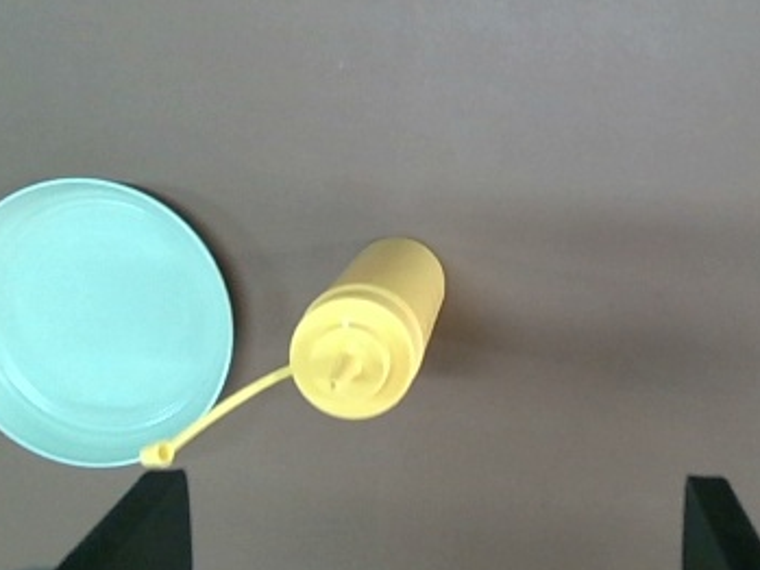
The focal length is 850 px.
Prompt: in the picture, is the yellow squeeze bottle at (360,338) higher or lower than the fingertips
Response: higher

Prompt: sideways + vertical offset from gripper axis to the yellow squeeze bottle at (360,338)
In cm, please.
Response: left: 5.3 centimetres, then down: 3.7 centimetres

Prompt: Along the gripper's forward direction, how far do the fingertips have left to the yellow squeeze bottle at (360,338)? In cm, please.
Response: 23.3 centimetres

